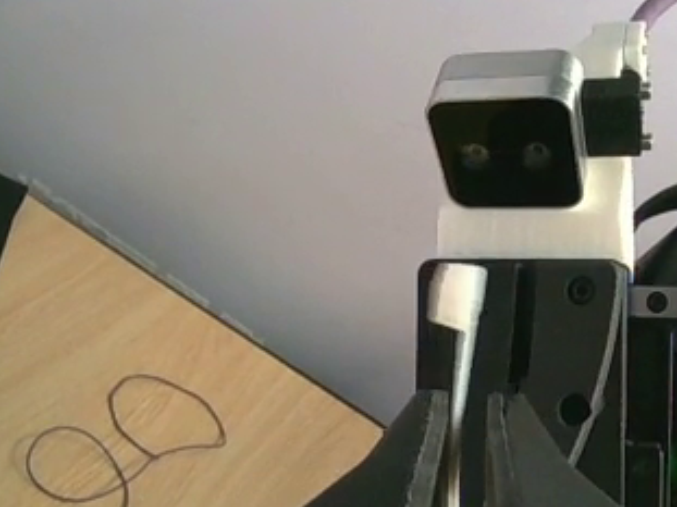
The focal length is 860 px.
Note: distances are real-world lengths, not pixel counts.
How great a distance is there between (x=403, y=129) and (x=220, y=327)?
248mm

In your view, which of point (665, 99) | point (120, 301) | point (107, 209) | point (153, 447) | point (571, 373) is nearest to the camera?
point (571, 373)

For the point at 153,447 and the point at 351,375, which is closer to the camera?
the point at 153,447

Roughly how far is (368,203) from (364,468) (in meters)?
0.715

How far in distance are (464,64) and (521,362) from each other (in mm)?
86

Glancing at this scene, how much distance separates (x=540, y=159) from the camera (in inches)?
9.32

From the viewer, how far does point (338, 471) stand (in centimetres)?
72.3

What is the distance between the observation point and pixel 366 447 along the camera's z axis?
771 millimetres

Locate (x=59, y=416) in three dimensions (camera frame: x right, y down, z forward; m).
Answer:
(-0.194, 0.116, 0.626)

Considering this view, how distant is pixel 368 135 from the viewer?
2.605 feet

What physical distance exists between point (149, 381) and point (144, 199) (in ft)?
0.777

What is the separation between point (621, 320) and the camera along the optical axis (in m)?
0.217

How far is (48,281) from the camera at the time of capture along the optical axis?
74.3 centimetres

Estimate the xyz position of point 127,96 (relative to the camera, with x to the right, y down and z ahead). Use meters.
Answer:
(-0.195, -0.146, 0.850)

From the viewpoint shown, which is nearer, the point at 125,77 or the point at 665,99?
the point at 665,99

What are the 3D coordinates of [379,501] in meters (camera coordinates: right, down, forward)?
(0.005, 0.027, 0.091)

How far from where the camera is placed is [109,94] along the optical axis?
0.854 meters

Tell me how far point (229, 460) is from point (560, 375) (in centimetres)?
49.9

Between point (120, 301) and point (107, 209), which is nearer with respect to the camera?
point (120, 301)

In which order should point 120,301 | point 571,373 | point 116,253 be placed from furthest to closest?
1. point 116,253
2. point 120,301
3. point 571,373

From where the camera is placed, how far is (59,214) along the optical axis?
2.821 ft

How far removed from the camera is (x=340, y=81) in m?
0.787

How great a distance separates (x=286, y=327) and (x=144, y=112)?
24.6 cm
